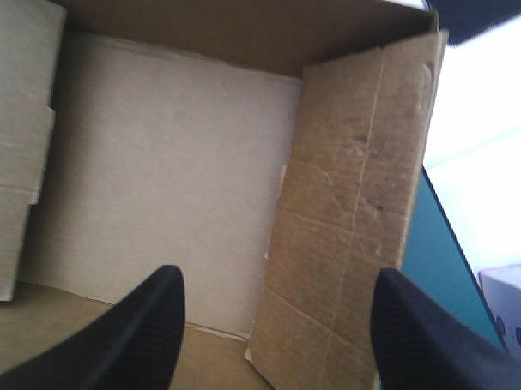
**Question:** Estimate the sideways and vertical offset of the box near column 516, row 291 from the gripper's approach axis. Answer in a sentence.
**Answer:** The in-plane displacement from the gripper axis to the box near column 516, row 291 amounts to 189 mm right and 124 mm down.

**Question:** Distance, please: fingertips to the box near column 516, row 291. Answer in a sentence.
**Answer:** The Euclidean distance from the gripper fingertips to the box near column 516, row 291 is 292 mm.

